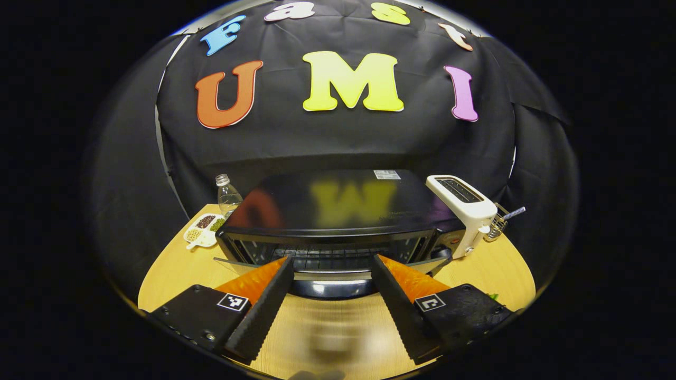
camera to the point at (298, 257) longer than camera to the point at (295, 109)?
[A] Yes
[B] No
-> [B] No
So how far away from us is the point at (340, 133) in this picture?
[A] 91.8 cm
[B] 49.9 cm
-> [B] 49.9 cm
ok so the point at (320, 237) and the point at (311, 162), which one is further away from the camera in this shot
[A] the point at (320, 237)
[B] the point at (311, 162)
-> [B] the point at (311, 162)
